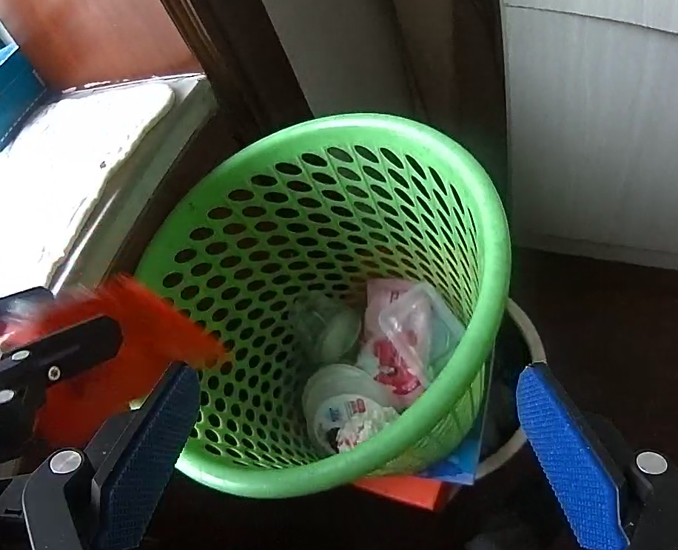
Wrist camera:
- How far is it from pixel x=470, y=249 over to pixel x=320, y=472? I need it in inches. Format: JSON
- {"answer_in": 7.1}
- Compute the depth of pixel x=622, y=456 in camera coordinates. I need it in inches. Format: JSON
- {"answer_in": 2.8}
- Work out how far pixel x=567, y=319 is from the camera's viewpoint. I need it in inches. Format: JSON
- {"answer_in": 27.8}
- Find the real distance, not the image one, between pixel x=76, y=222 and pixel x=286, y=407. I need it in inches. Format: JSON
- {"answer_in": 10.4}
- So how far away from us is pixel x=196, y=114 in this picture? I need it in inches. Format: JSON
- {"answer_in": 14.0}
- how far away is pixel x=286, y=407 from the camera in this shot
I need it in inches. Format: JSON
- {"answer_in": 17.3}
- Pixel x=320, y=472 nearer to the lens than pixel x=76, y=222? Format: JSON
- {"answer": true}
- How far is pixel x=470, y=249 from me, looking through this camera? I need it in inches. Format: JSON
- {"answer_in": 11.9}
